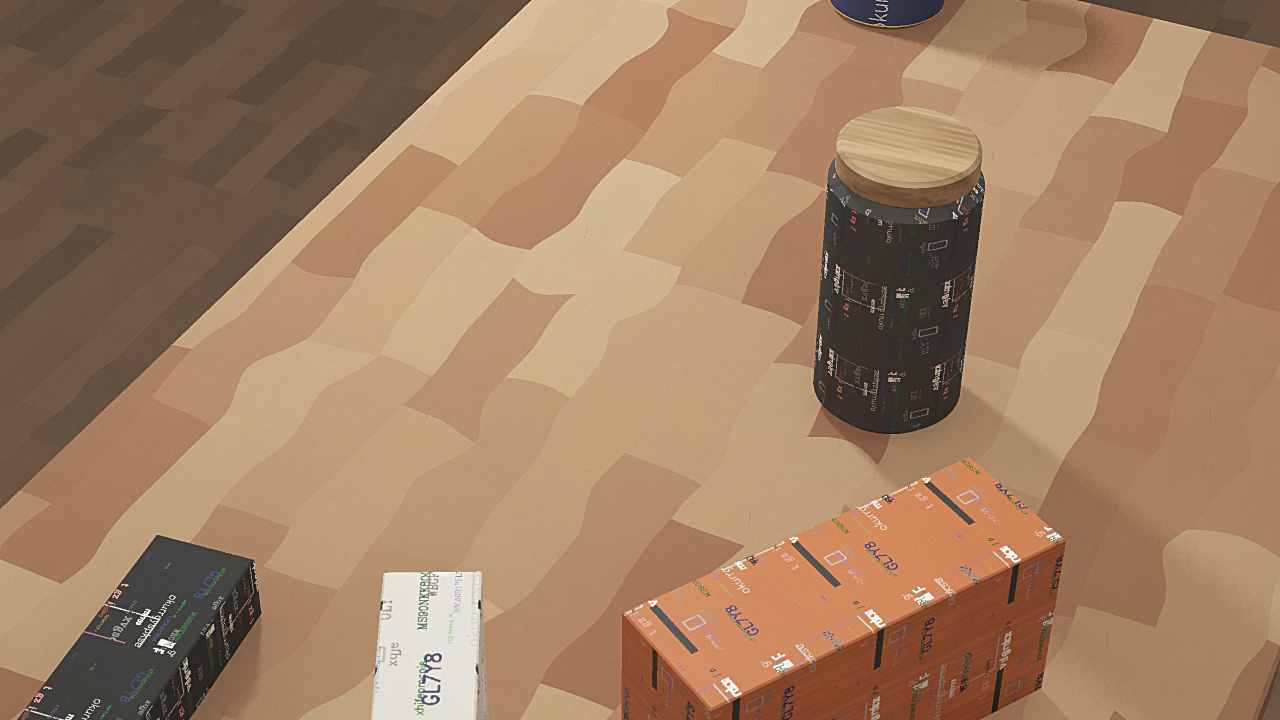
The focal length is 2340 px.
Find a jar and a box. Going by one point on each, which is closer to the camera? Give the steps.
Jar: pixel (898, 269), depth ≈ 109.8 cm
Box: pixel (860, 616), depth ≈ 94.1 cm
Depths: 94.1 < 109.8
Closer: box
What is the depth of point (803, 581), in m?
0.956
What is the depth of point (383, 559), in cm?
109.4
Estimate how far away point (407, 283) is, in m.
1.263
